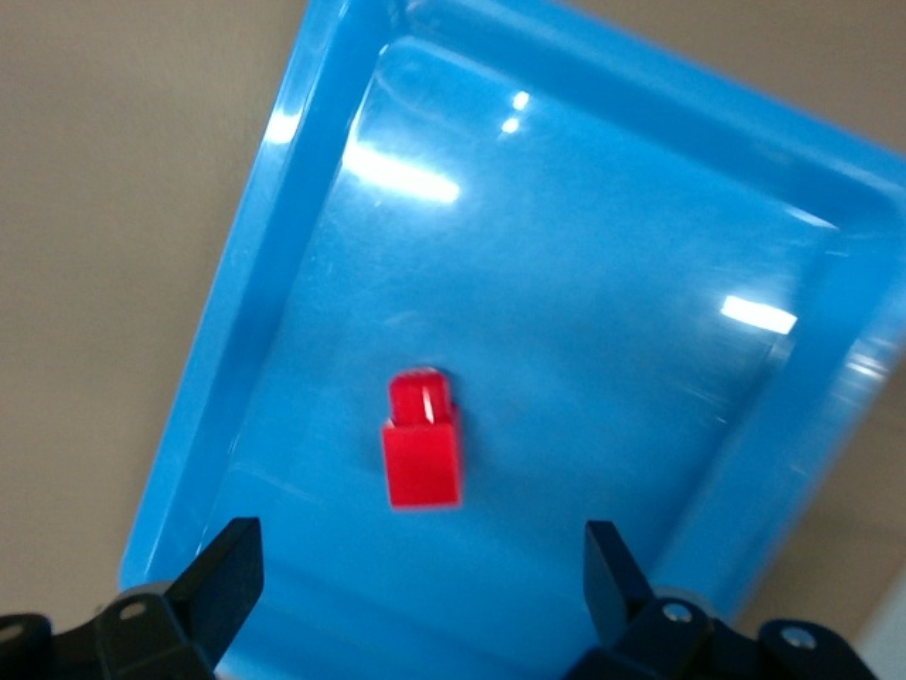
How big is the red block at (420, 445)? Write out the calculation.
Physical size ≈ 5.9 cm
Opposite edges: (416, 370), (425, 507)
Apparent size = √((425 - 416)² + (507 - 370)²) = 137 px
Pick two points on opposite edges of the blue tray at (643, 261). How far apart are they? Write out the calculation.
Physical size ≈ 26.5 cm
Opposite edges: (217, 279), (818, 482)
Apparent size = √((818 - 217)² + (482 - 279)²) = 634 px
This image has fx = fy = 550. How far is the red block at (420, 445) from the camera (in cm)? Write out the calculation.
Depth = focal length · physical size / apparent size = 550 · 5.9 / 137 = 23.7 cm
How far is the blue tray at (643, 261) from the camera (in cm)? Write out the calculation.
Depth = focal length · physical size / apparent size = 550 · 26.5 / 634 = 23.0 cm
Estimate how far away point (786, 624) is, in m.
0.099
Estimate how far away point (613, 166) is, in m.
0.233
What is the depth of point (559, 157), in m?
0.234
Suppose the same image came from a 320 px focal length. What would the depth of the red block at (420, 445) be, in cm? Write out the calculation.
Depth = focal length · physical size / apparent size = 320 · 5.9 / 137 = 13.8 cm
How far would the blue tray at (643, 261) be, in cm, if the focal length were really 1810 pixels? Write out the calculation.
Depth = focal length · physical size / apparent size = 1810 · 26.5 / 634 = 75.7 cm
